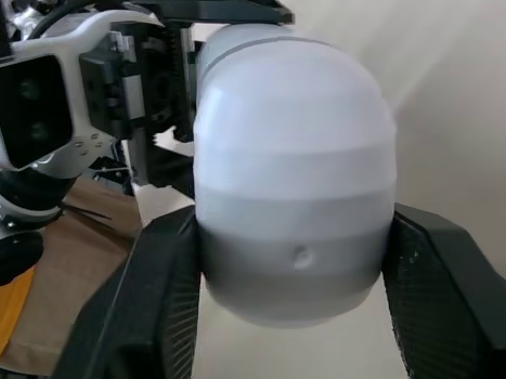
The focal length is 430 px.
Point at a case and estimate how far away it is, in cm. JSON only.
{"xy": [296, 197], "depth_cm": 7.7}
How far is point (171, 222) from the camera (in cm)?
8.5
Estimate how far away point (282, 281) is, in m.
0.08
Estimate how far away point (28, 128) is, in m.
0.17
